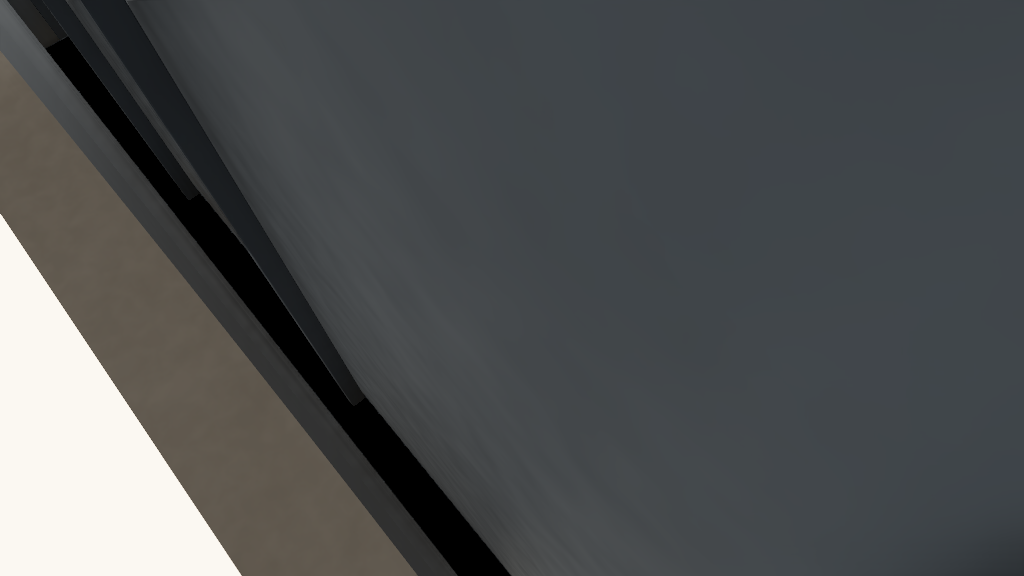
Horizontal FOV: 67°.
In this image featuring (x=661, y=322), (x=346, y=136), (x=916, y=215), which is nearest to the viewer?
(x=916, y=215)

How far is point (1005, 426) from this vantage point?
4.78 inches

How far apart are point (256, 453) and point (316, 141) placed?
1.35m

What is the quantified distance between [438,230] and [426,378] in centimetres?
35.2

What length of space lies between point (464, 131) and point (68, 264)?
1.89m

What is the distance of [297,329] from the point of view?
1.73 m

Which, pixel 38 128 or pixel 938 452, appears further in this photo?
pixel 38 128

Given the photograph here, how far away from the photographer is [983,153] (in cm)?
9.4

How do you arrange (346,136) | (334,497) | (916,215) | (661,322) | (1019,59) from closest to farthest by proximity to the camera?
1. (1019,59)
2. (916,215)
3. (661,322)
4. (346,136)
5. (334,497)

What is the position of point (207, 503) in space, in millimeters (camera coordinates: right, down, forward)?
(-620, 439, 1570)

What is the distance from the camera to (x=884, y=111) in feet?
0.34

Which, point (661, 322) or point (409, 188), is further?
point (409, 188)

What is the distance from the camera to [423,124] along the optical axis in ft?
0.83

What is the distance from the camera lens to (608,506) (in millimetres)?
394

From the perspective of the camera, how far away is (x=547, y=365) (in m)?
0.32

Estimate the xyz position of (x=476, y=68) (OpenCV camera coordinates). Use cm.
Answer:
(-0.9, -5.5, 19.4)

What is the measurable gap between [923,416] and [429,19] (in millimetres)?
145

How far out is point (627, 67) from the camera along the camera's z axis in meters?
0.14

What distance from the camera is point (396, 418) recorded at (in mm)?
1309

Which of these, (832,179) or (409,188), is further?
(409,188)

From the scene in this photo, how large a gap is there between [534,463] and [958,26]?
430 millimetres

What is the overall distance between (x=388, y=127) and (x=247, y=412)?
1.50 metres

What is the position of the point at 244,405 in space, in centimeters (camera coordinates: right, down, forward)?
(-57.6, 25.3, 165.8)
